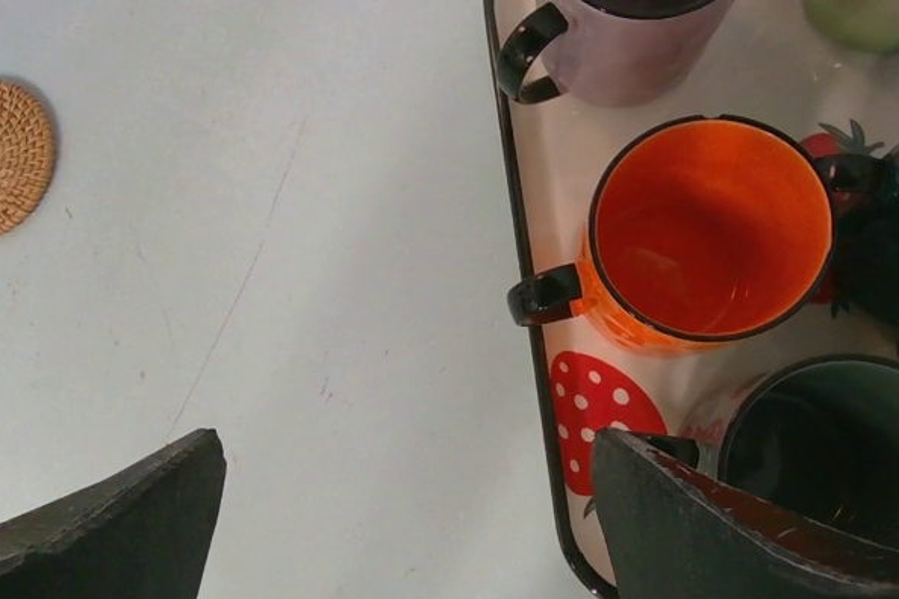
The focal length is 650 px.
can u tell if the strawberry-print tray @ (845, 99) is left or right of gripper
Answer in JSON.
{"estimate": "right"}
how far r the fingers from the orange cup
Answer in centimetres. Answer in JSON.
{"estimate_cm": 23}
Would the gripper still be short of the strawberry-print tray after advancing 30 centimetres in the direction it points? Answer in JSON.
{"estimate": false}
